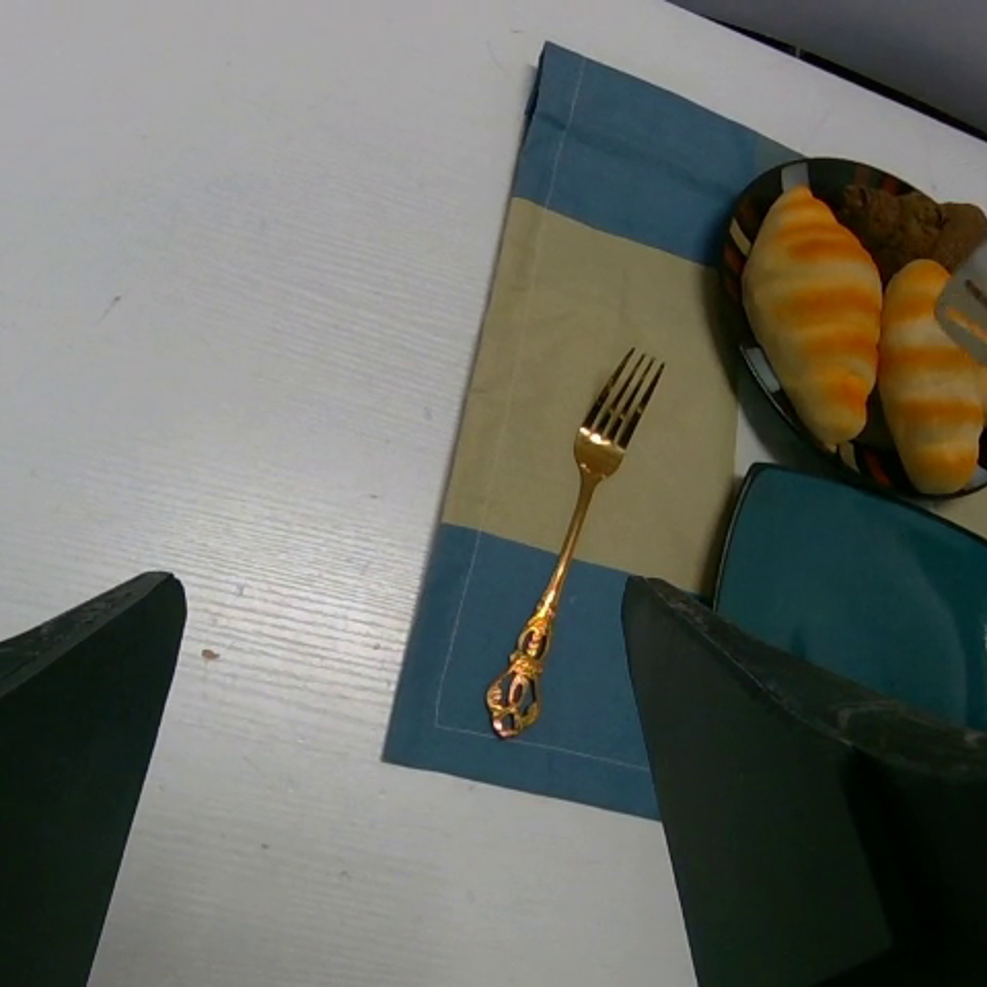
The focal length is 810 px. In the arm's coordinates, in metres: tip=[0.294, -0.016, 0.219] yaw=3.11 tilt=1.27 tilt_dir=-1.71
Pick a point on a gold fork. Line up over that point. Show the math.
Gold fork: pixel (611, 422)
Where the gripper would land: (264, 713)
Gap right in the image ≈ 0.165 m
Gap up in the image ≈ 0.151 m
Image right, in the arm's axes = (cos(yaw), sin(yaw)) = (cos(3.11), sin(3.11)) = (-1.000, 0.032)
Image up, in the arm's axes = (-sin(yaw), cos(yaw)) = (-0.032, -1.000)
Move = gap right × image right + gap up × image up = 0.165 × (-1.000, 0.032) + 0.151 × (-0.032, -1.000) = (-0.170, -0.146) m
New position = tip + move = (0.294, -0.016) + (-0.170, -0.146) = (0.124, -0.162) m
Length of the move = √((-0.170)² + (-0.146)²) = 0.224 m
Already lined up (within 0.02 m)? 0.224 ≥ 0.02, so no
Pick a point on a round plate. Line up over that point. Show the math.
Round plate: pixel (870, 457)
Where the gripper would land: (264, 713)
Gap right in the image ≈ 0.318 m
Gap up in the image ≈ 0.145 m
Image right, in the arm's axes = (cos(yaw), sin(yaw)) = (cos(3.11), sin(3.11)) = (-1.000, 0.032)
Image up, in the arm's axes = (-sin(yaw), cos(yaw)) = (-0.032, -1.000)
Move = gap right × image right + gap up × image up = 0.318 × (-1.000, 0.032) + 0.145 × (-0.032, -1.000) = (-0.323, -0.135) m
New position = tip + move = (0.294, -0.016) + (-0.323, -0.135) = (-0.029, -0.151) m
Length of the move = √((-0.323)² + (-0.135)²) = 0.350 m
Already lined up (within 0.02 m)? 0.350 ≥ 0.02, so no
